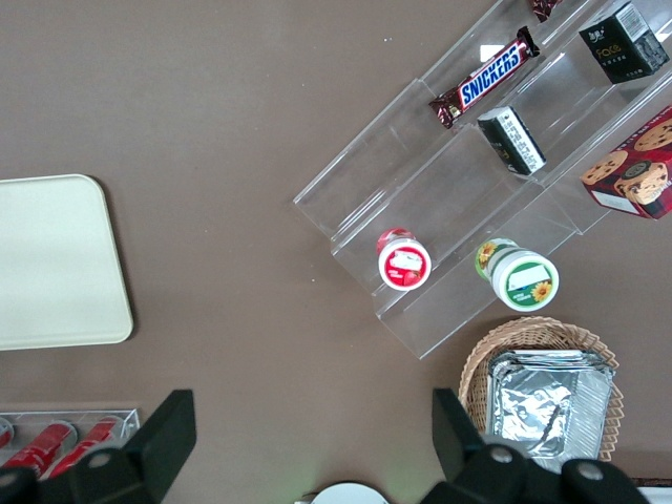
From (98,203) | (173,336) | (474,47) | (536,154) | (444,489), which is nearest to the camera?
(444,489)

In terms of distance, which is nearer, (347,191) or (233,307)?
(347,191)

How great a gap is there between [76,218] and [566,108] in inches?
26.71

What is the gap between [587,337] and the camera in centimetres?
57.5

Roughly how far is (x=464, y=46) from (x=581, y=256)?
326 millimetres

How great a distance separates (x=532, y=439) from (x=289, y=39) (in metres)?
0.631

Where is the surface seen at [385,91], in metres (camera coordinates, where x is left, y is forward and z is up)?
(-0.056, 0.539, 0.203)

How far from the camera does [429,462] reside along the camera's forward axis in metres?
0.695

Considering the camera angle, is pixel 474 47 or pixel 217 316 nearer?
pixel 474 47

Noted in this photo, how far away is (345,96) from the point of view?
1.777 feet

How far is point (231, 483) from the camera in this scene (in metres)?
0.702

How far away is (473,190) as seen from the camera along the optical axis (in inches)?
22.34

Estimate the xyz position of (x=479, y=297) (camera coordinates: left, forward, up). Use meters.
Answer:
(-0.173, 0.526, -0.062)

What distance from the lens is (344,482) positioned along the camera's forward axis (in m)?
0.692

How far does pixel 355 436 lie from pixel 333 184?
403mm

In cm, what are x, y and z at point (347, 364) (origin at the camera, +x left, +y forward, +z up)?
(-0.7, 63.9, -17.8)

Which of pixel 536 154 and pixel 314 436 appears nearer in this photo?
pixel 536 154

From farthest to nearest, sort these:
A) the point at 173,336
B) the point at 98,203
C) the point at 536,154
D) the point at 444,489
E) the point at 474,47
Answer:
the point at 173,336
the point at 98,203
the point at 474,47
the point at 536,154
the point at 444,489

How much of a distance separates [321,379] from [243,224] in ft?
0.880

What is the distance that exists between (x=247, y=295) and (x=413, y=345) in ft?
0.822

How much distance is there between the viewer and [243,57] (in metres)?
0.533

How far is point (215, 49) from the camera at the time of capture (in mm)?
532

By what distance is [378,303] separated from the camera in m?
0.547
